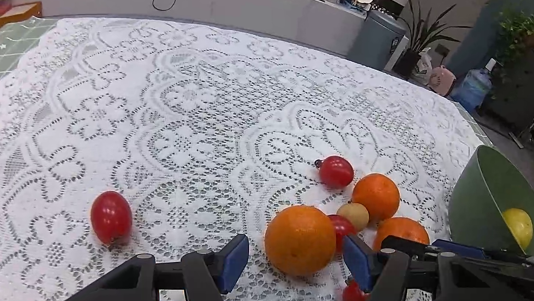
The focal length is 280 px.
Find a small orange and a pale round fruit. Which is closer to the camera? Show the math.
Small orange: at (301, 241), depth ≈ 16.4 cm
Pale round fruit: at (354, 211), depth ≈ 21.7 cm
Compare the depths: 16.4 < 21.7
Closer to the camera: small orange
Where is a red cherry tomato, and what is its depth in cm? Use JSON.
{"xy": [111, 216], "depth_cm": 13.9}
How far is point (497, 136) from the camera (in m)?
2.211
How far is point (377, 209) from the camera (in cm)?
22.7
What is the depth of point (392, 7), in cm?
172.0
